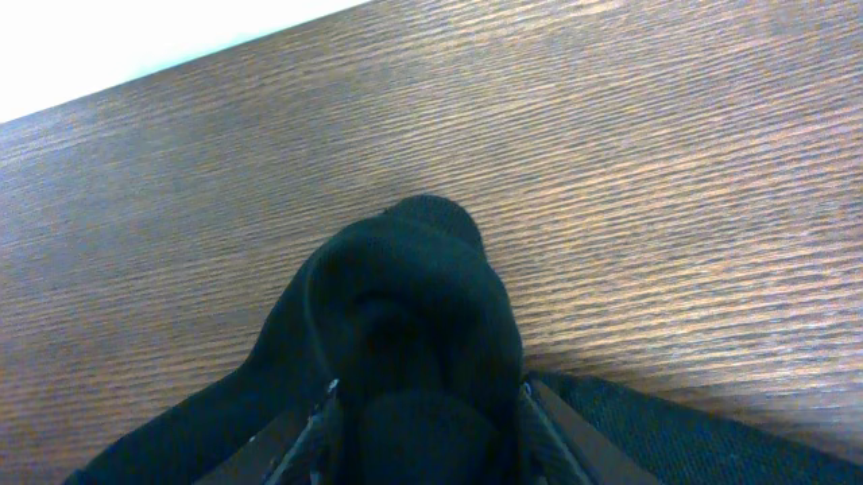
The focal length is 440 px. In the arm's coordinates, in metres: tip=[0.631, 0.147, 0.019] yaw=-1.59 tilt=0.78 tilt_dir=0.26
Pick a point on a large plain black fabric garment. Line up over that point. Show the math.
Large plain black fabric garment: pixel (391, 322)
Spot straight below the gripper: (440, 400)
Error right in the image ≈ -0.011 m
Error up in the image ≈ 0.019 m
Image right, in the arm's axes = (cos(yaw), sin(yaw)) = (cos(-1.59), sin(-1.59)) = (-0.019, -1.000)
Image up, in the arm's axes = (-sin(yaw), cos(yaw)) = (1.000, -0.019)
Move = error right × image right + error up × image up = -0.011 × (-0.019, -1.000) + 0.019 × (1.000, -0.019) = (0.019, 0.011) m
Goal = tip + move = (0.631, 0.147) + (0.019, 0.011) = (0.650, 0.158) m
Distance to move = √(0.019² + 0.011²) = 0.022 m
Lined up before moving (within 0.02 m)? 0.022 ≥ 0.02, so no
